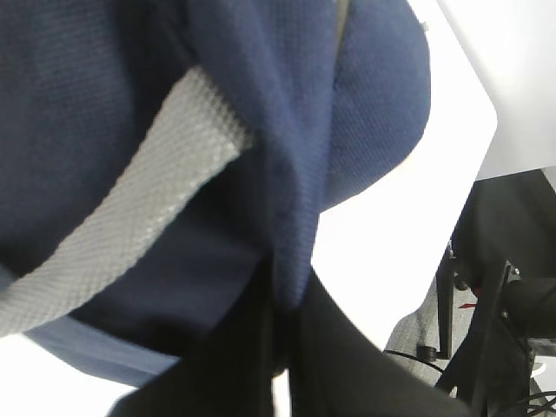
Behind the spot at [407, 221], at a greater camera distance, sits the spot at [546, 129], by eight inches.
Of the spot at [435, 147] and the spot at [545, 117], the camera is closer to the spot at [435, 147].
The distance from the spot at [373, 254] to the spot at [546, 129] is eighteen inches.
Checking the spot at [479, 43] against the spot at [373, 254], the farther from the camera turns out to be the spot at [479, 43].
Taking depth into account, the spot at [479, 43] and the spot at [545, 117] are six inches apart.
